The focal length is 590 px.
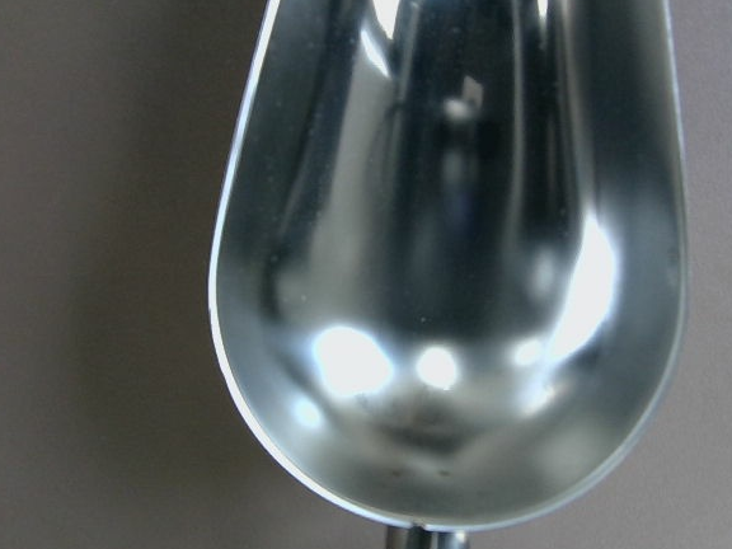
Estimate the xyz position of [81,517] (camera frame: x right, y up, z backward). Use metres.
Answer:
(-0.083, -0.071, -0.172)

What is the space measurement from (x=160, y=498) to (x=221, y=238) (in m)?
0.09

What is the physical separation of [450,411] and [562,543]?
0.08 meters

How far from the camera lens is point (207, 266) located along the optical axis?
0.16 m

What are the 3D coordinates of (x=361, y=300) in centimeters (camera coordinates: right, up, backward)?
(-0.1, -0.6, -13.9)

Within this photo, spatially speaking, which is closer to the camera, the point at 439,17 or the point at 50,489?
the point at 439,17

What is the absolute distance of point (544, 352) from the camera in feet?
0.45

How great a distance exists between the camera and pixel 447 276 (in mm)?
140

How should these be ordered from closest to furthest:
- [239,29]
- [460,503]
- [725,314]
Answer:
[460,503] → [239,29] → [725,314]

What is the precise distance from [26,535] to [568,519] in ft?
0.53

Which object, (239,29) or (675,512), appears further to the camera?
(675,512)

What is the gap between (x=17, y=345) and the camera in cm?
16.1

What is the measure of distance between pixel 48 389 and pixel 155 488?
0.135ft

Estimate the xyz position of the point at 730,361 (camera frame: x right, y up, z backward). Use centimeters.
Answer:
(10.5, -2.5, -16.8)

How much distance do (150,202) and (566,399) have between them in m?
0.11

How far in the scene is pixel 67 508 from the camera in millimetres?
171

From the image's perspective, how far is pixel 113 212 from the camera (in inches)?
6.05

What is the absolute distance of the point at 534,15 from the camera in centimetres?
13.6

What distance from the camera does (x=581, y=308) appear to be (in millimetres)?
139

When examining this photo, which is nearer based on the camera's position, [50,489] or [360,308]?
[360,308]

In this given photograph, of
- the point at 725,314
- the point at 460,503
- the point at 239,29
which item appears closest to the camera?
the point at 460,503

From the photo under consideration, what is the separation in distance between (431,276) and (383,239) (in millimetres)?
14

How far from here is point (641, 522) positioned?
0.18 metres
